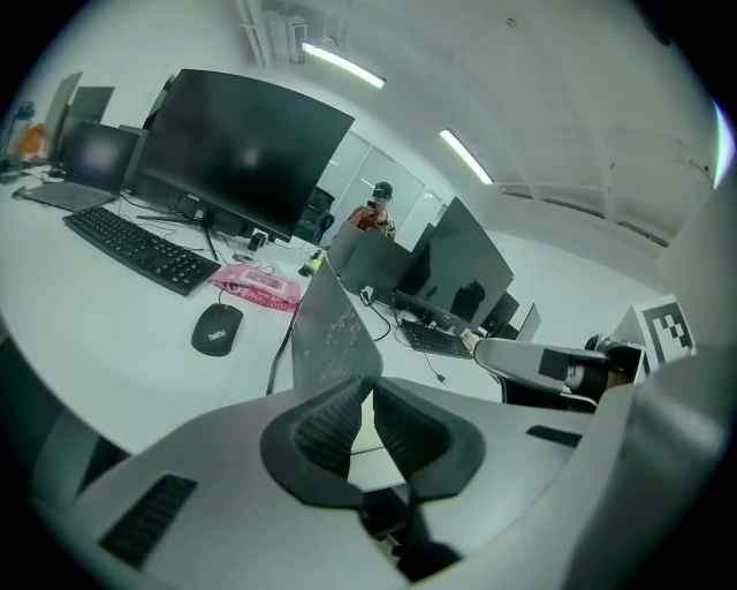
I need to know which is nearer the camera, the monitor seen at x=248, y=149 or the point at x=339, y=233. monitor seen at x=248, y=149
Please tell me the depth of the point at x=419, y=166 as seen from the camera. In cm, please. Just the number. 295.1
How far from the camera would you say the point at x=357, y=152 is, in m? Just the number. 2.617
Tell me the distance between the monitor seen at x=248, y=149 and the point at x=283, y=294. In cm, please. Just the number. 38.3
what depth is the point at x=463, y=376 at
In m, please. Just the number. 0.516
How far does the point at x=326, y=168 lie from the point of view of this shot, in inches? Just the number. 102.5
